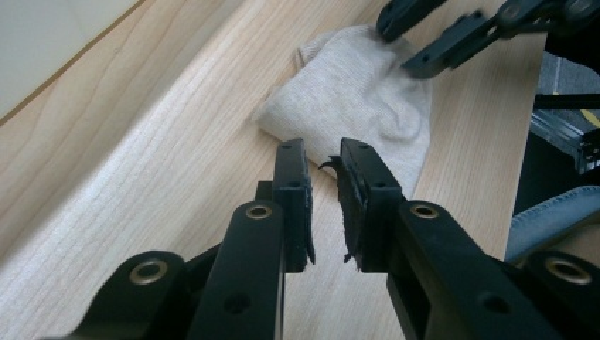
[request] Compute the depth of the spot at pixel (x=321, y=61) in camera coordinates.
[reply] 0.143 meters.
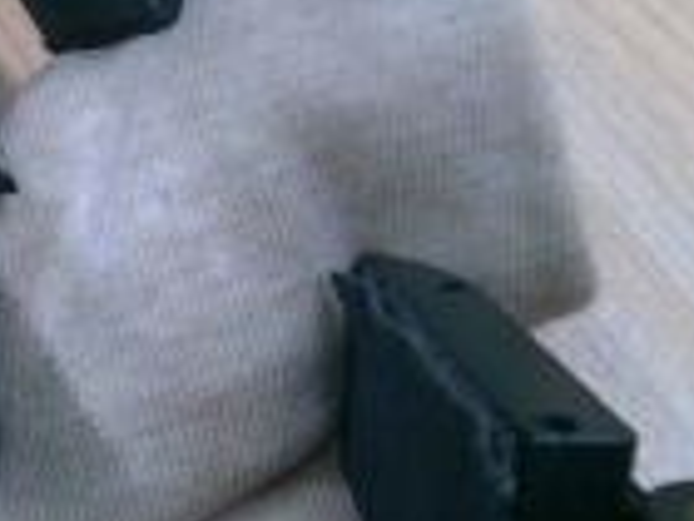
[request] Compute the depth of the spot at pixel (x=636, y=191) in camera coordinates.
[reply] 0.141 meters.
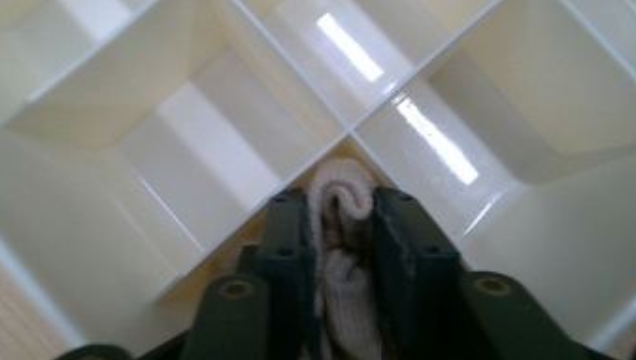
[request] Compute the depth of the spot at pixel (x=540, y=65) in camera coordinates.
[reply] 0.129 meters.
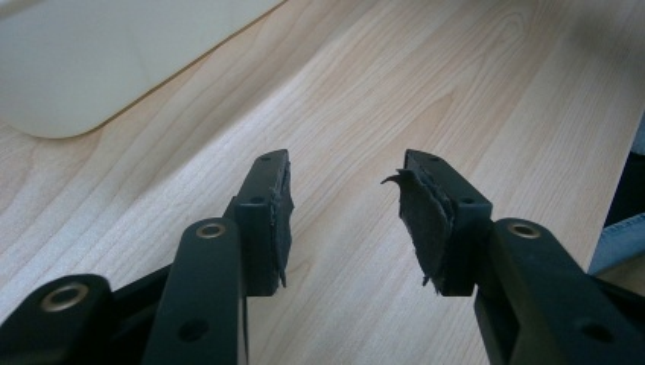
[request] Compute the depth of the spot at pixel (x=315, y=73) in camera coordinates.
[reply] 0.200 meters.
